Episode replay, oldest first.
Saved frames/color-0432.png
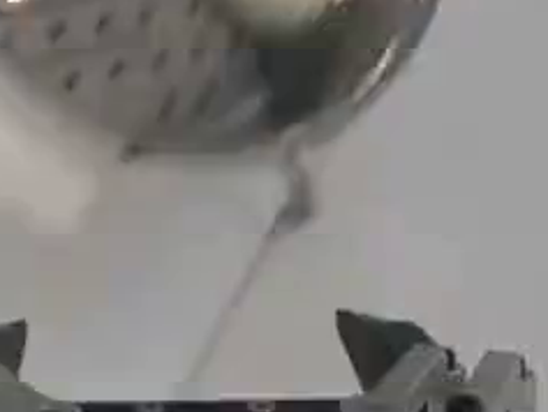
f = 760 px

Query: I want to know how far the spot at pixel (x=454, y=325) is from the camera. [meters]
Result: roughly 0.474 m
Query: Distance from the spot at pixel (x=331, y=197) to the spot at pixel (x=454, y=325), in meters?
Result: roughly 0.172 m
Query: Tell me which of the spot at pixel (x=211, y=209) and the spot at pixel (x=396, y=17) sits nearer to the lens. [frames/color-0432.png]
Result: the spot at pixel (x=396, y=17)
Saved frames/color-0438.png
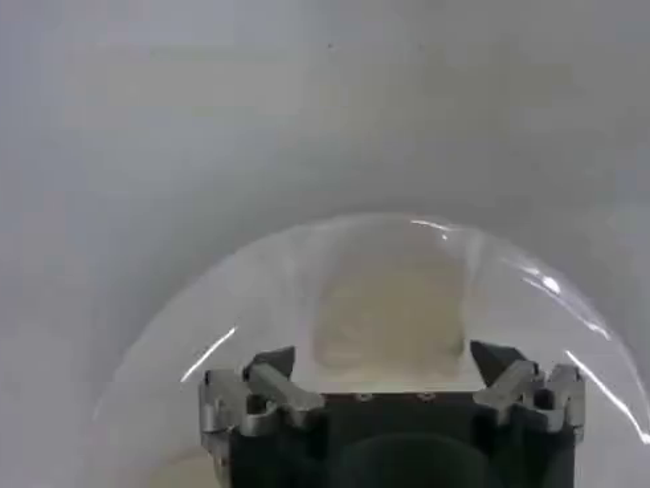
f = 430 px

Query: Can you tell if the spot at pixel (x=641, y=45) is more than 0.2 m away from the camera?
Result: yes
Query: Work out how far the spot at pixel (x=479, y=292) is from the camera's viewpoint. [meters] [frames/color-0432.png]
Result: roughly 0.474 m
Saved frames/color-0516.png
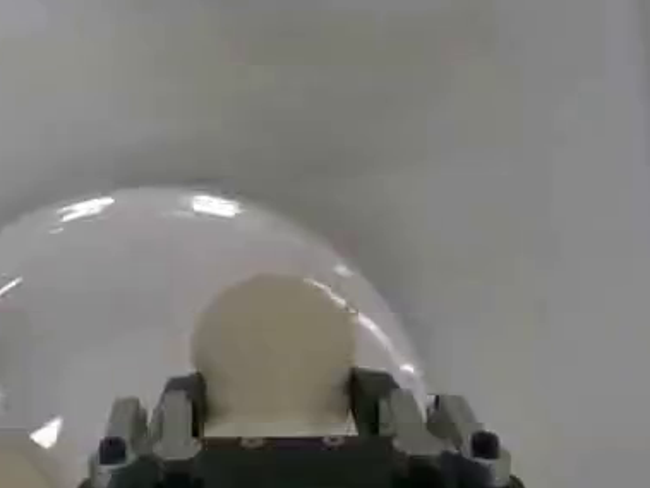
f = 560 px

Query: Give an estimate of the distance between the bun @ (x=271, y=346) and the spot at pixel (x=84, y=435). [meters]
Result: roughly 0.160 m
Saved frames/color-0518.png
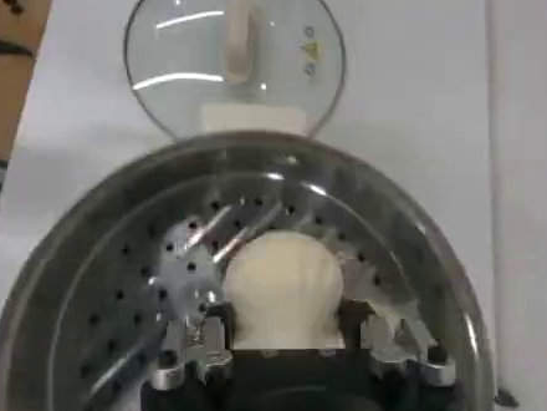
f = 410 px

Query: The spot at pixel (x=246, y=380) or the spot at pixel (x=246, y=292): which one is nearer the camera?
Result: the spot at pixel (x=246, y=380)
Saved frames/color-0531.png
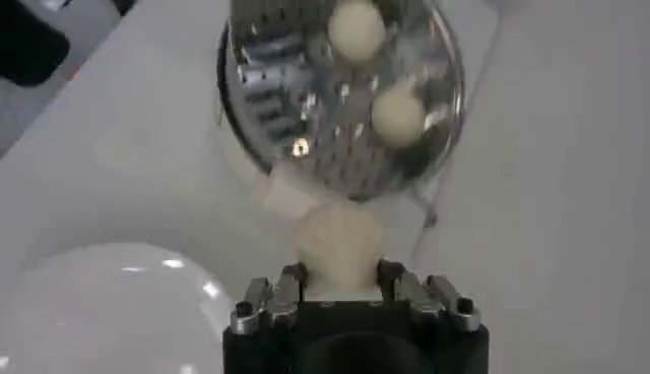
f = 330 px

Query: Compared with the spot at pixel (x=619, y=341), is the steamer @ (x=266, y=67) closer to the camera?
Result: no
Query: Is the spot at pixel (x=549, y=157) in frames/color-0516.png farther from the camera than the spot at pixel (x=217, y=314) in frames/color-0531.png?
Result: no
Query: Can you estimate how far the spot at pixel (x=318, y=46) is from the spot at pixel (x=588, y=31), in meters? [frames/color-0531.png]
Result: roughly 0.466 m
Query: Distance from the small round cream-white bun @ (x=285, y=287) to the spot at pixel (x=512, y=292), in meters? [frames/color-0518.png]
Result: roughly 0.413 m
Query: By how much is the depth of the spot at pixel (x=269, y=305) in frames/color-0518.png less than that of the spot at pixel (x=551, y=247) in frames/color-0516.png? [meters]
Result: 0.189 m
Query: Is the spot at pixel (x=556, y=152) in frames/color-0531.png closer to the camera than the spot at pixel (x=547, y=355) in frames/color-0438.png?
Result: no
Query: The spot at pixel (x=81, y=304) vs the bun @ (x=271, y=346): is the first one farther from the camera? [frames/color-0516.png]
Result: yes
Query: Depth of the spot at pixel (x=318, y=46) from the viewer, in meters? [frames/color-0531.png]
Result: roughly 0.423 m
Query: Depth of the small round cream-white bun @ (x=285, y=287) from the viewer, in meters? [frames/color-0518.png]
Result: roughly 0.191 m
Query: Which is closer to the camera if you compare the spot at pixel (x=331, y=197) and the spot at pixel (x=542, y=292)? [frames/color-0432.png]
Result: the spot at pixel (x=542, y=292)
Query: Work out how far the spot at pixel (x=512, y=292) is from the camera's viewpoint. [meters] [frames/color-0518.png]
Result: roughly 0.485 m
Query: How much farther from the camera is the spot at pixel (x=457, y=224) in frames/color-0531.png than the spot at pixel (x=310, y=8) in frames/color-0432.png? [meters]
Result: 0.183 m
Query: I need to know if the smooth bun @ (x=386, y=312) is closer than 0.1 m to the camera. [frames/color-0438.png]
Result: no
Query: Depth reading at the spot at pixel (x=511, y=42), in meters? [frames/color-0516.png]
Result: roughly 0.378 m
